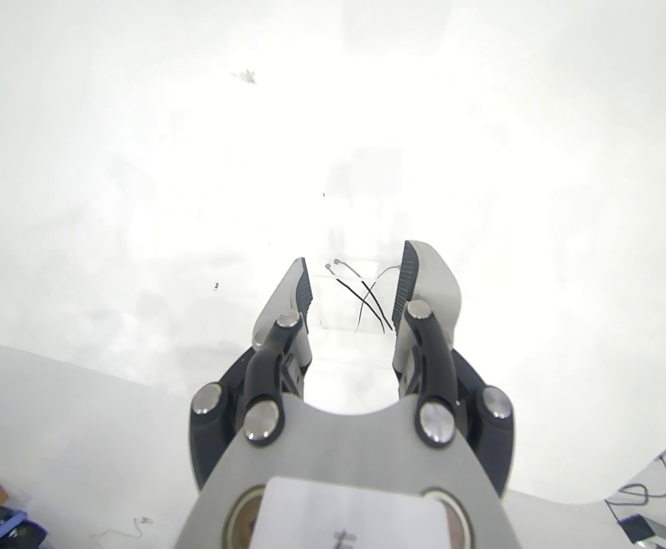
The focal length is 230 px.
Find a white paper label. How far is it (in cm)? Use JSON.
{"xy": [299, 513], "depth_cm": 4.4}
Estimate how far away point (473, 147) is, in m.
0.173
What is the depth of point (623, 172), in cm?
16.4
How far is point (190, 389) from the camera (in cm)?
34.0
